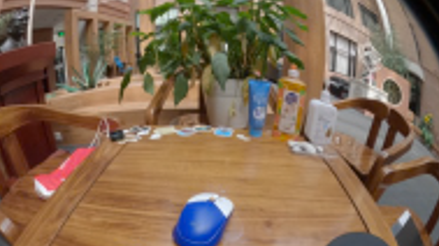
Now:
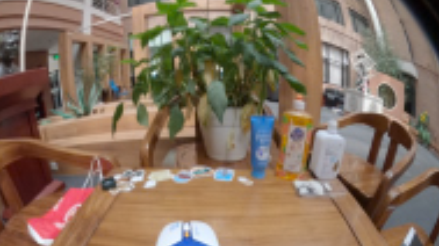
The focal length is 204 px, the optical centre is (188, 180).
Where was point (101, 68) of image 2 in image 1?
[106, 44]
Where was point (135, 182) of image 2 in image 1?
[142, 135]
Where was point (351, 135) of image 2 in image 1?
[354, 123]
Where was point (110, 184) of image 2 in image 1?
[118, 136]
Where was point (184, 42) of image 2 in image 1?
[191, 18]
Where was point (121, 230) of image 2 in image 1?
[128, 170]
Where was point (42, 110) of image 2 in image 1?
[47, 85]
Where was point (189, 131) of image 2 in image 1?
[192, 104]
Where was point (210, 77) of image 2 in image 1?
[214, 50]
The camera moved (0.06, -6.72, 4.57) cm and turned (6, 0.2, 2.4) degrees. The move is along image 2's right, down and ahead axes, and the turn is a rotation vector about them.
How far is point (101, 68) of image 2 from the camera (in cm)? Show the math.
Same point in image 1: (106, 44)
Lens distortion: too large to triangulate
Estimated depth ~ 489.6 cm
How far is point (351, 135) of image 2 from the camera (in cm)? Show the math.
Same point in image 1: (354, 123)
Lens distortion: too large to triangulate
Estimated depth ~ 296.9 cm
